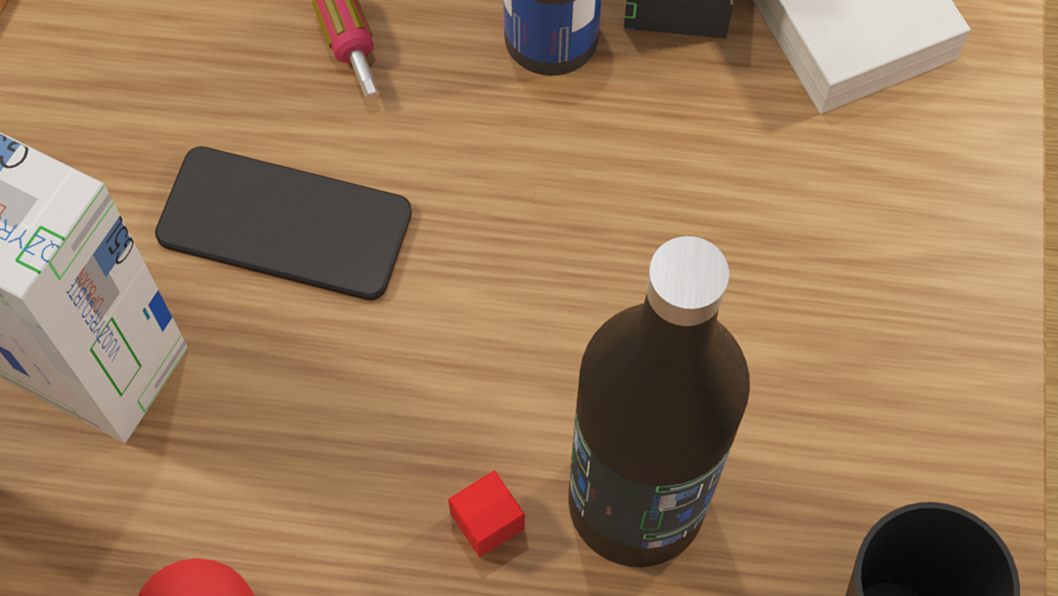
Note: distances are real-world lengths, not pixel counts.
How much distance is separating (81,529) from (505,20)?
1.265 ft

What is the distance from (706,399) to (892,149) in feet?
1.162

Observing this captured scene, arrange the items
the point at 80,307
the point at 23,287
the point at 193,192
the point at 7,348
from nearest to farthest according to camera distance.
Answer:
the point at 23,287, the point at 80,307, the point at 7,348, the point at 193,192

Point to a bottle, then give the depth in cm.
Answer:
(657, 411), 67.8 cm

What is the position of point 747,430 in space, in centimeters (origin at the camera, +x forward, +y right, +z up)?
(90.0, 12.2, -7.4)

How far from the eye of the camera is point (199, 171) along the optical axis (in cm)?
95.5

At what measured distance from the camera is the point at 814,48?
0.960 metres

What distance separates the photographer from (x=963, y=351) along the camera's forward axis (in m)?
0.920

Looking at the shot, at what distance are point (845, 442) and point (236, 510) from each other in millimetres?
340

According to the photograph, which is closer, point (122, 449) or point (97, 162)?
point (122, 449)

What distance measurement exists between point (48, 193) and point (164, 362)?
185 millimetres

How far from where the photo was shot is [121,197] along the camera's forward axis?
95.7cm

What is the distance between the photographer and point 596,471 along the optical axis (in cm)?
75.3

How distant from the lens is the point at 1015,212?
3.135 ft

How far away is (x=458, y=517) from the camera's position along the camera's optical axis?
857mm

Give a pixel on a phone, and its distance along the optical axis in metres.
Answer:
(284, 222), 0.942 metres

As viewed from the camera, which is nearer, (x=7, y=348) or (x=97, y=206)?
(x=97, y=206)

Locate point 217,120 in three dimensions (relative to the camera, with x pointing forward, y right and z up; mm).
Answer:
(979, -190, 108)

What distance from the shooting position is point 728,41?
39.48 inches
